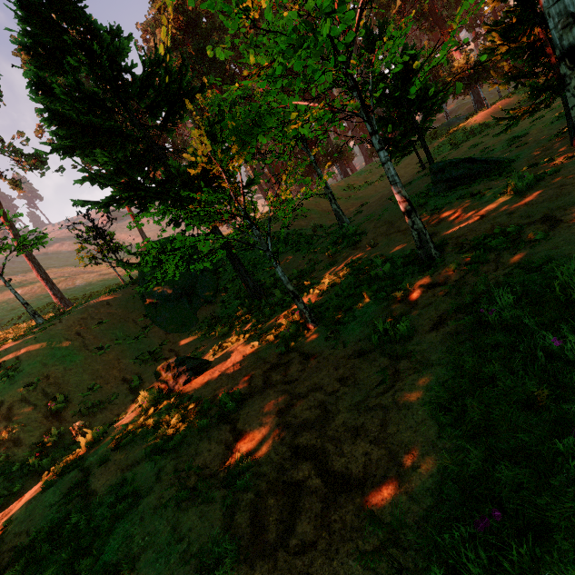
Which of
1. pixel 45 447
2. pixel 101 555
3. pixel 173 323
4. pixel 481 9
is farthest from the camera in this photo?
pixel 481 9

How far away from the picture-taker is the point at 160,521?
4093mm

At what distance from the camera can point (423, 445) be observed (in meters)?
3.17

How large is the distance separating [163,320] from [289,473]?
12.7 m

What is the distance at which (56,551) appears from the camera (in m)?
4.16

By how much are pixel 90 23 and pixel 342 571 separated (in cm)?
1398

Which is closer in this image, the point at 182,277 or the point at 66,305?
the point at 182,277

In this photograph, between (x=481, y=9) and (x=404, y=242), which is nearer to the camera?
(x=404, y=242)

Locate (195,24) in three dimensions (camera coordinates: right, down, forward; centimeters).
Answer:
(-880, -2528, 2789)

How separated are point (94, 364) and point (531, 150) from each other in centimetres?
1977

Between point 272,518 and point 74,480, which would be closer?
point 272,518

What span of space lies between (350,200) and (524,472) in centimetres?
2674

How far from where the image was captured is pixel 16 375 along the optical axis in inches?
434

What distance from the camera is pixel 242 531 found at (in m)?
3.46

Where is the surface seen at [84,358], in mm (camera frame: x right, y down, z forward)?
(-8501, 2966, 12168)

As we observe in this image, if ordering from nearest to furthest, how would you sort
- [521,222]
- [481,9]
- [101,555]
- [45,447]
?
[101,555] → [521,222] → [45,447] → [481,9]

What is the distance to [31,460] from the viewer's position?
808 centimetres

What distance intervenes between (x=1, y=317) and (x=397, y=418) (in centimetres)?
4022

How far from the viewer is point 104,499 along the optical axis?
4.84 meters

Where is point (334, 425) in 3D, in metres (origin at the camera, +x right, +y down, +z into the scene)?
(0.69, 2.03, 4.27)

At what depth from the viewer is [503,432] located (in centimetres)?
282

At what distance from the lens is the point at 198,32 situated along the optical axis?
95.6ft

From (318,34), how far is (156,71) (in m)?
10.7
